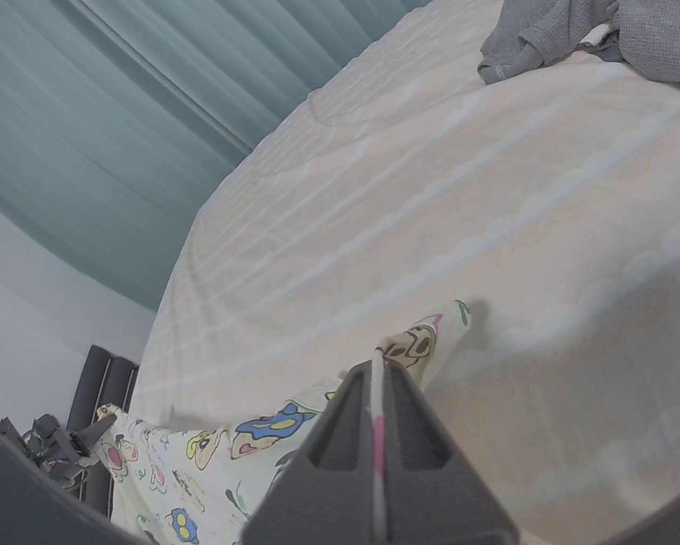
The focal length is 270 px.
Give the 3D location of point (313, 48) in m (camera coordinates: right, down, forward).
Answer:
(-0.135, -0.930, 0.931)

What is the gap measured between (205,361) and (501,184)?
0.46 metres

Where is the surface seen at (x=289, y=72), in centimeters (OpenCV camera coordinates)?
(-24.0, -85.1, 99.7)

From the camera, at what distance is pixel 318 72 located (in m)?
1.01

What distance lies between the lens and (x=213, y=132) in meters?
1.16

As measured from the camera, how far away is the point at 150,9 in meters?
0.70

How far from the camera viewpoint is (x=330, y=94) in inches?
27.07

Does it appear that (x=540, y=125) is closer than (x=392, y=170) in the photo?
Yes

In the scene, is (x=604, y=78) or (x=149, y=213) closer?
(x=604, y=78)

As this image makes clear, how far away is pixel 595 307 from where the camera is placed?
11.1 cm

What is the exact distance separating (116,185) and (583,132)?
6.210 feet

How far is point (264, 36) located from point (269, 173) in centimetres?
75.8

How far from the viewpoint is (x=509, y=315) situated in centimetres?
14.7

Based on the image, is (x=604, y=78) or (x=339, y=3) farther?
(x=339, y=3)

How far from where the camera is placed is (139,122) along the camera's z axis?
1.06 metres

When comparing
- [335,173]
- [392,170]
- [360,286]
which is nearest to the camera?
[360,286]

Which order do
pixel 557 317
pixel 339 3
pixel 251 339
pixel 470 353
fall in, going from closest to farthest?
pixel 557 317 → pixel 470 353 → pixel 251 339 → pixel 339 3

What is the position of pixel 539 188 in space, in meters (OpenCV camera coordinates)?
(0.142, -0.055, 0.159)

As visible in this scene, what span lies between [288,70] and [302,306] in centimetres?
114.8

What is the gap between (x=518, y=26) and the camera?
7.31 inches

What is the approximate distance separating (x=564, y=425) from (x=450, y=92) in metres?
0.35

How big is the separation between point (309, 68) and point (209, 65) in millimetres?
451

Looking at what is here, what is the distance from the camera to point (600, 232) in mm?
119
